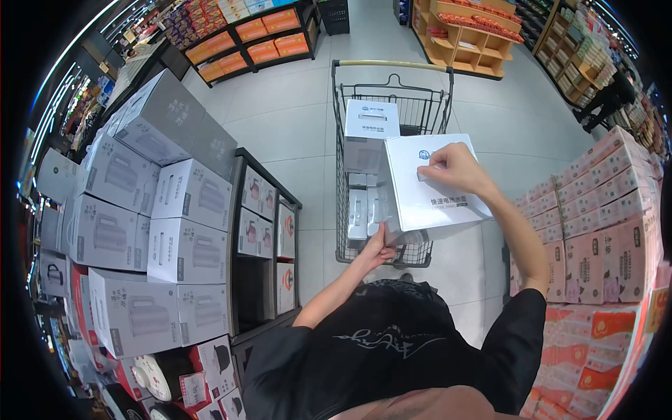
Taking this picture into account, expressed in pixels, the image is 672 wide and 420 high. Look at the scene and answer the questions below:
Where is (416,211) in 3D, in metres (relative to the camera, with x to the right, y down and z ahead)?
(0.117, -0.001, 0.359)

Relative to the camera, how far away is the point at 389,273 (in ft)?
4.709

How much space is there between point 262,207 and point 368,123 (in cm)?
64.4

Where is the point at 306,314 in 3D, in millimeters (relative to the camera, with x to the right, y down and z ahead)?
(-95, 231, 440)

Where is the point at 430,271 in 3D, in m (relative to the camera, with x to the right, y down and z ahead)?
(0.620, 0.451, 1.519)

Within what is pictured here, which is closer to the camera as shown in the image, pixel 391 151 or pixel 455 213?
pixel 455 213

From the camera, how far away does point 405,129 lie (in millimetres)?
904

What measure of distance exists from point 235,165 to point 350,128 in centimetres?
50.2

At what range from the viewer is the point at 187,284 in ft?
1.558

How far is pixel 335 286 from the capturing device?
50.1cm

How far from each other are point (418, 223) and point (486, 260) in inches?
56.42

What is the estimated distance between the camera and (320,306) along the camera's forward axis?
46.0 cm

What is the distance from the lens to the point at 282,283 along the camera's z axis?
46.66 inches

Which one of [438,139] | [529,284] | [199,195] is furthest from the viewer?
[199,195]

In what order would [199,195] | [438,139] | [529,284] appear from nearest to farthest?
[529,284], [438,139], [199,195]

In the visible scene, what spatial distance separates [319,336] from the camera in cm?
28.9

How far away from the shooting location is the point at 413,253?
1.008 m

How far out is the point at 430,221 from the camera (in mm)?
352

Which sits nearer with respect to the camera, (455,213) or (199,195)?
(455,213)

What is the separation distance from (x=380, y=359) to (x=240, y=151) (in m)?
0.915

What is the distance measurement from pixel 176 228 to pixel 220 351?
44.5 centimetres

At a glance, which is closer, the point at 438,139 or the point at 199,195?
the point at 438,139

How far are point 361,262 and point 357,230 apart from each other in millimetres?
312
